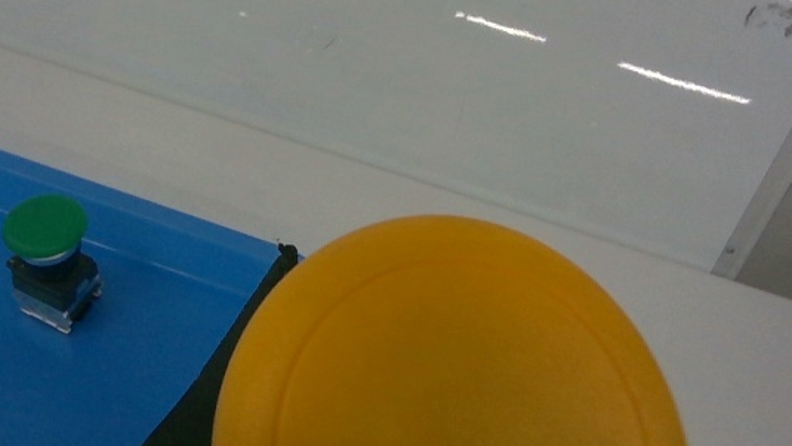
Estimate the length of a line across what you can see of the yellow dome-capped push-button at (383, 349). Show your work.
True span ≈ 4.9 cm
Edges: (236, 349), (649, 349)
Span in the image = 649 - 236 = 413 px
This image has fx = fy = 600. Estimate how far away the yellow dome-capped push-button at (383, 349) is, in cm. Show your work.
Depth = focal length · true span / span in the image = 600 · 4.9 / 413 = 7.1 cm
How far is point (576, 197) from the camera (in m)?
0.484
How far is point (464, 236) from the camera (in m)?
0.077
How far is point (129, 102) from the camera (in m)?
0.481
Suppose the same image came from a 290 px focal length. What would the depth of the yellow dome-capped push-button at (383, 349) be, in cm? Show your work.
Depth = focal length · true span / span in the image = 290 · 4.9 / 413 = 3.4 cm
